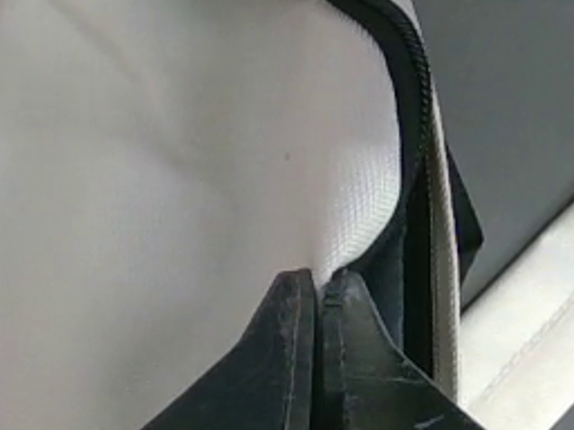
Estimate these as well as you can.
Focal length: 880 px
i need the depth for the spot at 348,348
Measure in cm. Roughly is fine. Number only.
11
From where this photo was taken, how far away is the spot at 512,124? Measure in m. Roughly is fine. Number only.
0.28
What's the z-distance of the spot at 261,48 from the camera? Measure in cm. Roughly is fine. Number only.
21
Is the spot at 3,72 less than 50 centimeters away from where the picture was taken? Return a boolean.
True
